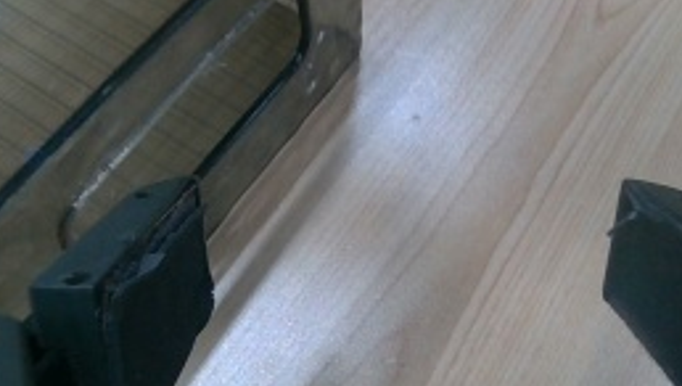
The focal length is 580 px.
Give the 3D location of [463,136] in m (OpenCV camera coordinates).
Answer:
(0.042, -0.019, 0.193)

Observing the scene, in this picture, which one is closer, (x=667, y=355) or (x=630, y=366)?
(x=667, y=355)

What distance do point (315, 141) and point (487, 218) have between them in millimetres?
62

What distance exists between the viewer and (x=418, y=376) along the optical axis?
15.9 centimetres

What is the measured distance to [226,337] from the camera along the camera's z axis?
166mm

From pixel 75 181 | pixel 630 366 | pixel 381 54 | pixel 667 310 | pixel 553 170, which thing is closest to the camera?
pixel 667 310

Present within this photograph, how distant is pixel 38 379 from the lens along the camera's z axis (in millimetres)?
70

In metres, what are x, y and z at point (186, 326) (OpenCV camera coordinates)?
(-0.027, 0.023, 0.100)

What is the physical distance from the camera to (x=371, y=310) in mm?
168

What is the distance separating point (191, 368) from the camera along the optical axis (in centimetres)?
16.2

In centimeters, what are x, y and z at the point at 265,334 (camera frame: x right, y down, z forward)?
(-2.2, 4.1, 16.6)

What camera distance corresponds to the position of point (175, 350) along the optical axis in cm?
9.4

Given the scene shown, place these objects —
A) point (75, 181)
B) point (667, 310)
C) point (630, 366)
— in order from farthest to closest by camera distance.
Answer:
1. point (630, 366)
2. point (75, 181)
3. point (667, 310)

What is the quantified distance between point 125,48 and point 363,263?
0.386 ft

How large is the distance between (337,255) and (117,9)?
128 millimetres

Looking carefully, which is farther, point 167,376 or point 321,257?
point 321,257

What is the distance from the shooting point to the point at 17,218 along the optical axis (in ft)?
0.35

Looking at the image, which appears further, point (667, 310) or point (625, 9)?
point (625, 9)

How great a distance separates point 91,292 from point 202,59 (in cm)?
7.2

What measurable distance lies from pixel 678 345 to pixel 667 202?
22mm

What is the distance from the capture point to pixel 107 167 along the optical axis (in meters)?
0.12

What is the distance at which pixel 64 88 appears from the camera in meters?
0.21

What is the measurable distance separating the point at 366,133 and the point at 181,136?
6.2cm
